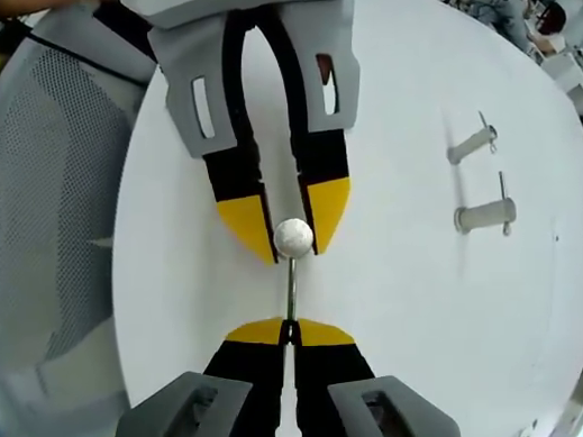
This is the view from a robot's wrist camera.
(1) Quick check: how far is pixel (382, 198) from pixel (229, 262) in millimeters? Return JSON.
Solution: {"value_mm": 133}
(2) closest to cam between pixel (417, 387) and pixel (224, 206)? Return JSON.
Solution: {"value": "pixel (224, 206)"}
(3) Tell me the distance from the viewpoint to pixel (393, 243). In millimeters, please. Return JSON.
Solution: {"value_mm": 183}
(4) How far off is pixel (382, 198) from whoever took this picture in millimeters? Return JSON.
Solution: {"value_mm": 188}
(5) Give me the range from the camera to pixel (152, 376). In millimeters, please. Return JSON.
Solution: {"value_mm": 155}
